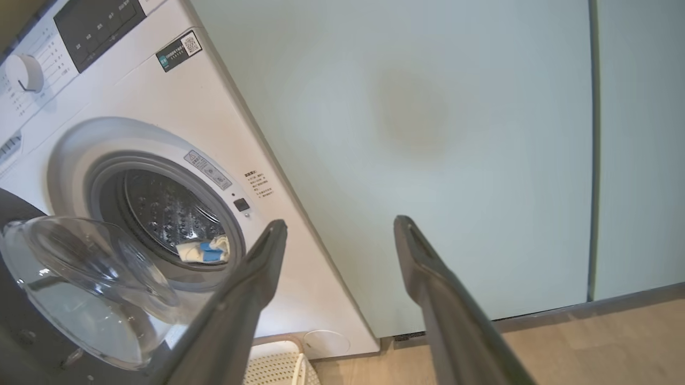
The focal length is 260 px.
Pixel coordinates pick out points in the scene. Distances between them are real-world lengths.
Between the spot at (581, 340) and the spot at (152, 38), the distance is 87.3 centimeters.
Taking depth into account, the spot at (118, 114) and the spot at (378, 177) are 39.0 centimeters apart.
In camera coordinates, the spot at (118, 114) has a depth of 37.0 centimeters.
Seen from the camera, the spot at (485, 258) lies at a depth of 43.2 centimeters.
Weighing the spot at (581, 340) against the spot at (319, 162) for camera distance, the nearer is the spot at (319, 162).
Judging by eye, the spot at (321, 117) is 34.4 centimeters from the camera.
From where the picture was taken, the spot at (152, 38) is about 31.4 centimeters away.
